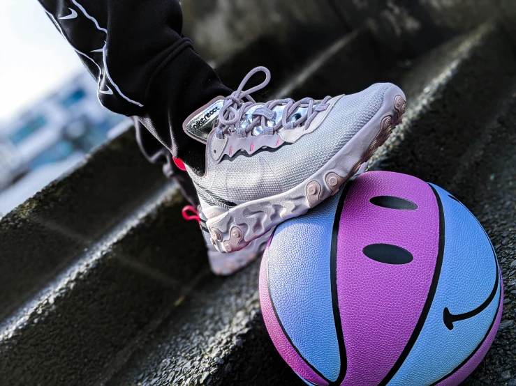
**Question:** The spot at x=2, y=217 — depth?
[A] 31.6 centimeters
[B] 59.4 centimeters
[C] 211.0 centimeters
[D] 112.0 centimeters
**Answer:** [D]

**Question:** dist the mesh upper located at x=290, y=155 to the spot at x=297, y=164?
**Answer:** 1.4 centimeters

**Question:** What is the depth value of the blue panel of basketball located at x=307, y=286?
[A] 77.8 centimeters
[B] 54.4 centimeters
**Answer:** [A]

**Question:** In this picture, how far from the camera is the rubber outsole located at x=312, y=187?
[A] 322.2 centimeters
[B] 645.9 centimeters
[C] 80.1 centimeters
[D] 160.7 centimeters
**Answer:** [C]

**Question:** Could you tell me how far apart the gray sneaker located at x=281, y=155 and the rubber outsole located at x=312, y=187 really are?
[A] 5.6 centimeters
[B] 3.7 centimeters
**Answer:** [A]

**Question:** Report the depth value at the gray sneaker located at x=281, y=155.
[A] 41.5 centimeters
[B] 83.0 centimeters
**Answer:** [B]

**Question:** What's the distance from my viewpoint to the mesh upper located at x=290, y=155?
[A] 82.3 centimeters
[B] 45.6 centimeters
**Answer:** [A]

